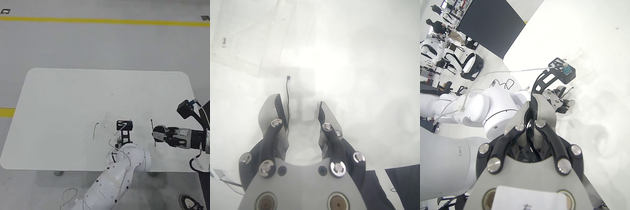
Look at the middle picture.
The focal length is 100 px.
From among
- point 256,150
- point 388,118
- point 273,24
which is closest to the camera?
point 256,150

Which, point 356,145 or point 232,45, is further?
point 356,145

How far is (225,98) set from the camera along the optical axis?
0.10 m

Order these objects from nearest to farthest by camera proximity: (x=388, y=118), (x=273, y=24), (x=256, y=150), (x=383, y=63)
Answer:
(x=256, y=150) < (x=273, y=24) < (x=383, y=63) < (x=388, y=118)

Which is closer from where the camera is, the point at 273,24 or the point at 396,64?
the point at 273,24

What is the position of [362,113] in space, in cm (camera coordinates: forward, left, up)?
(12.8, -6.1, -1.1)

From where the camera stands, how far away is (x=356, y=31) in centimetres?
10.1

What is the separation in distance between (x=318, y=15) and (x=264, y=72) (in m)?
0.08

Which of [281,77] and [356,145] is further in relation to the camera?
[356,145]

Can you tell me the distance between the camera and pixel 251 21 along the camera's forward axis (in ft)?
0.28

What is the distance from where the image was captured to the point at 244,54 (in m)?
0.10

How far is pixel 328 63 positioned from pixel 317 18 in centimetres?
4.6

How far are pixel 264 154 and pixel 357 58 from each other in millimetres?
127

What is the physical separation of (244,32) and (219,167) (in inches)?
8.10

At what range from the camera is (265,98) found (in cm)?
11.0

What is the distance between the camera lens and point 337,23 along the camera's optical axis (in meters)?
0.10

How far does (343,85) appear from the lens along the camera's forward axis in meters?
0.12

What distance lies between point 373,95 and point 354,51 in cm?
5.7

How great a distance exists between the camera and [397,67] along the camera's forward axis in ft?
0.38

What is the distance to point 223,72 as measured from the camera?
97 millimetres

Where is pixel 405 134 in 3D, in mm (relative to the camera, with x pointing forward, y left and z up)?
(145, -134, -44)

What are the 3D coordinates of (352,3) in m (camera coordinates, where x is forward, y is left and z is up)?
(0.093, -0.039, 0.104)

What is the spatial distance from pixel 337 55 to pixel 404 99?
105 millimetres
